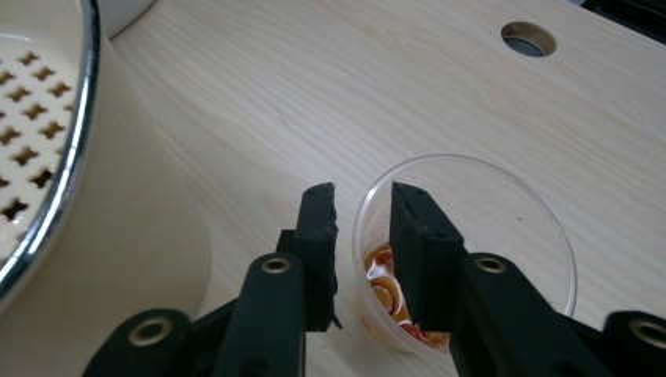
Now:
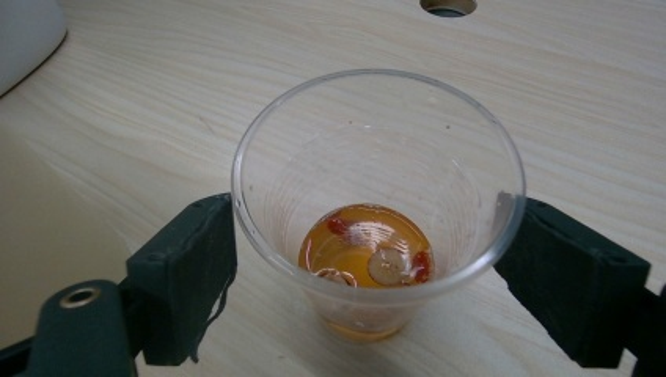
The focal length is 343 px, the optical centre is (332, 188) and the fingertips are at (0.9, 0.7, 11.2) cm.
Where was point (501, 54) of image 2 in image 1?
[567, 108]
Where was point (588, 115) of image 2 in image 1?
[633, 191]
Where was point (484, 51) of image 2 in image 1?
[551, 100]
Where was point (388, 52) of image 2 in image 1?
[460, 81]
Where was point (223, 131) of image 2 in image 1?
[297, 128]
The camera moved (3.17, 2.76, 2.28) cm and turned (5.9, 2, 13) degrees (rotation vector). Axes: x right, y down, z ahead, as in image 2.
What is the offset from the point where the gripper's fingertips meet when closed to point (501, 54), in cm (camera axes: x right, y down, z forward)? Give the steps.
Same point in image 1: (567, 108)
Lens distortion: small
Without the rotation = (567, 108) rotated by (-5.9, -2, -13) degrees = (525, 99)
Shift in y = 99 − 54 = 45 px
Pixels from centre = 99 − 188 = -89 px
Depth = (focal length × move down − pixels from centre × move ahead) / shift = (343 × 2.76 − (-89) × 2.28) / 45 = (946.68 − (-202.92)) / 45 = 1149.6 / 45 = 25.5 cm
Right of the camera ≈ 12.8 cm
Down from the camera ≈ -10.1 cm
From the fingertips = (right, down, depth) − fingertips = (12.8, -10.1, 25.5) − (0.9, 0.7, 11.2) = (11.9, -10.8, 14.3) cm
Between the fingers? no
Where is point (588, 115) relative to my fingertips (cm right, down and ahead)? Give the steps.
Same point in image 1: (633, 191)
Lens distortion: small
Without the rotation = (633, 191) rotated by (-5.9, -2, -13) degrees = (609, 161)
Shift in y = 161 − 115 = 46 px
Pixels from centre = 161 − 188 = -27 px
Depth = (focal length × move down − pixels from centre × move ahead) / shift = (343 × 2.76 − (-27) × 2.28) / 46 = (946.68 − (-61.56)) / 46 = 1008.24 / 46 = 21.9 cm
Right of the camera ≈ 16.5 cm
Down from the camera ≈ -4.7 cm
From the fingertips = (right, down, depth) − fingertips = (16.5, -4.7, 21.9) − (0.9, 0.7, 11.2) = (15.6, -5.4, 10.7) cm
Between the fingers? no
